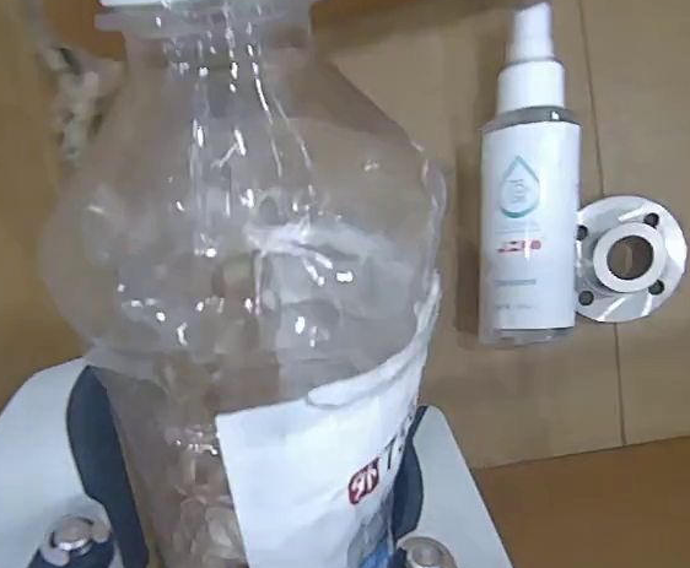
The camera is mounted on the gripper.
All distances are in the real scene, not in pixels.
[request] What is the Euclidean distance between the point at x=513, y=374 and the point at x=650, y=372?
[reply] Roughly 0.062m.
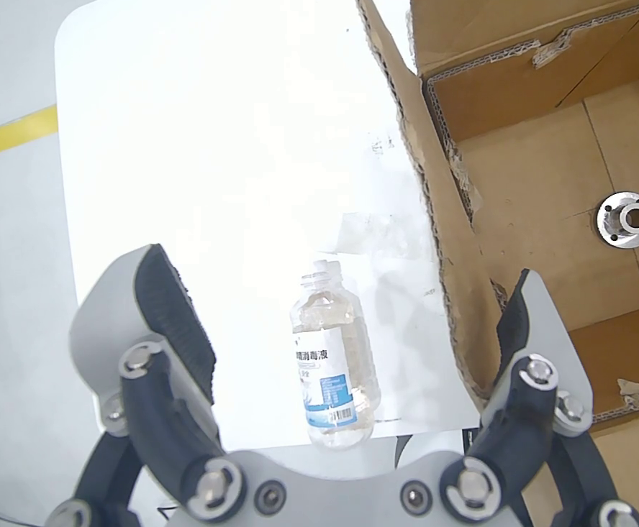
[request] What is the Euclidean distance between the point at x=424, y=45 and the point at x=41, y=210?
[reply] Roughly 1.456m.
